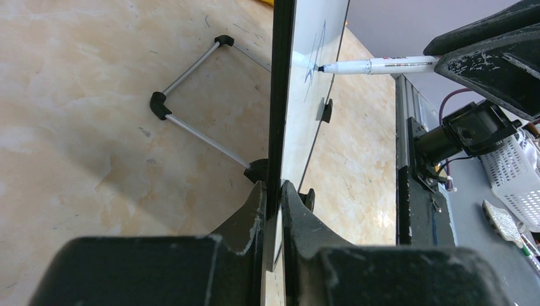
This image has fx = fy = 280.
The horizontal offset in the image from the tool tip to the white marker at pixel column 411, row 64 is 8.5 centimetres right.
The fingertips would come level with the white marker at pixel column 411, row 64 after a forward move of 7.0 centimetres.
